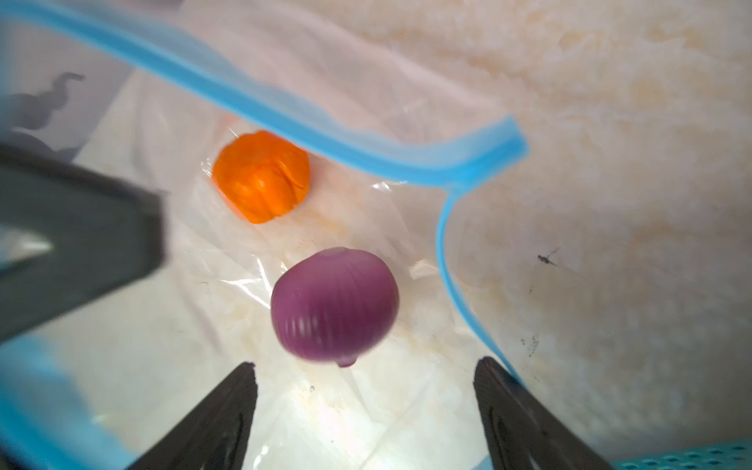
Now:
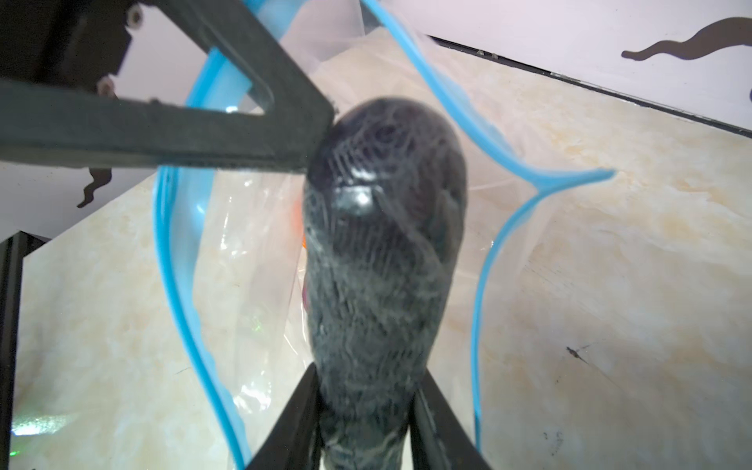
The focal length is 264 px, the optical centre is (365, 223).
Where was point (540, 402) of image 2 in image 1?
[516, 314]
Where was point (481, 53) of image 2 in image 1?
out of view
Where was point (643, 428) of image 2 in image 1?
[609, 311]
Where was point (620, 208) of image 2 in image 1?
[588, 83]
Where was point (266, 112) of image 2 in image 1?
moved
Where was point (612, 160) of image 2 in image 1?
[578, 19]
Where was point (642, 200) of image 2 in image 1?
[611, 67]
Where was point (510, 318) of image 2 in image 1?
[481, 241]
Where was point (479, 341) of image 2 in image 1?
[454, 272]
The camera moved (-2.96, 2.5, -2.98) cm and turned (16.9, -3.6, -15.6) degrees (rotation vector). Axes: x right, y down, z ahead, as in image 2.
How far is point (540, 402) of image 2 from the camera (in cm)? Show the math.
Same point in image 1: (516, 314)
Lens distortion: small, but non-square pixels can throw off triangulation
Estimated depth: about 18.6 cm
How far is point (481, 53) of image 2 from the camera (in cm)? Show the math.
Same point in image 1: out of view, so can't triangulate
Estimated depth: about 45.6 cm
